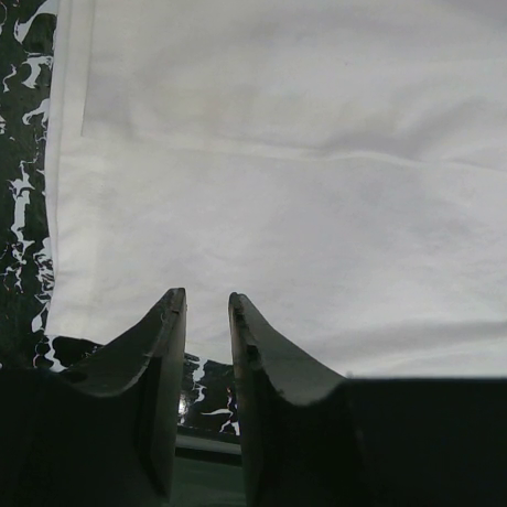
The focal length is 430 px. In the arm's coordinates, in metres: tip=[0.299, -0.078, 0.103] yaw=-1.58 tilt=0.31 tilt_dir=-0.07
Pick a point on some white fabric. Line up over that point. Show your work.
White fabric: at (389, 219)
Spot straight below the gripper: (206, 192)
Offset right in the picture ≈ 0.099 m
Offset up in the picture ≈ -0.014 m
Picture right, in the arm's axes = (cos(yaw), sin(yaw)) = (cos(-1.58), sin(-1.58)) = (-0.009, -1.000)
Picture up, in the arm's axes = (-sin(yaw), cos(yaw)) = (1.000, -0.009)
Move = offset right * picture right + offset up * picture up = 0.099 * (-0.009, -1.000) + (-0.014) * (1.000, -0.009) = (-0.015, -0.099) m
Target = tip + move = (0.299, -0.078) + (-0.015, -0.099) = (0.284, -0.177) m
Length of the move = sqrt((-0.015)^2 + (-0.099)^2) = 0.100 m
Lined up already (within 0.02 m)? 0.100 >= 0.02, so no
